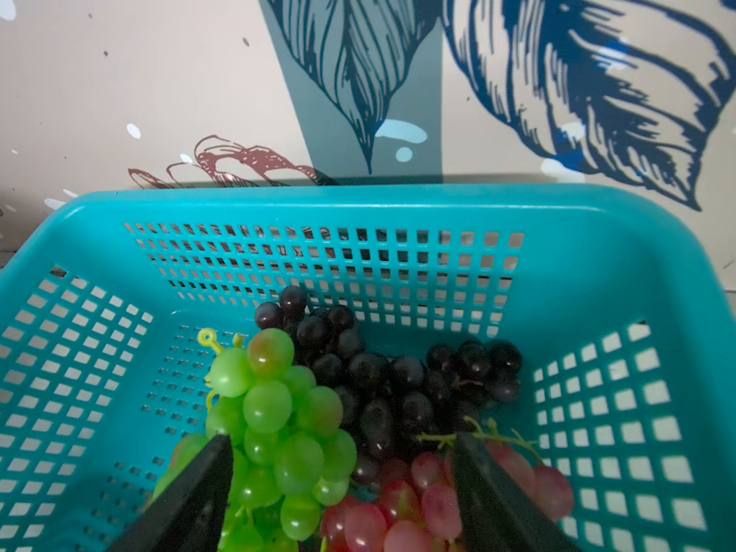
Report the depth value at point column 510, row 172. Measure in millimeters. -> 195 mm.
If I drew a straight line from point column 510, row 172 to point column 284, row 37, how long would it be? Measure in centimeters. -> 14.5 cm.
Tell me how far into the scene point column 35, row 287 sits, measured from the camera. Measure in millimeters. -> 182 mm.
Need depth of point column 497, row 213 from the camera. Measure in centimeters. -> 14.3 cm.
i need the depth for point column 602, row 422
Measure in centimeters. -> 13.5 cm.
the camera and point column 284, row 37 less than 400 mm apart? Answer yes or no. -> Yes.
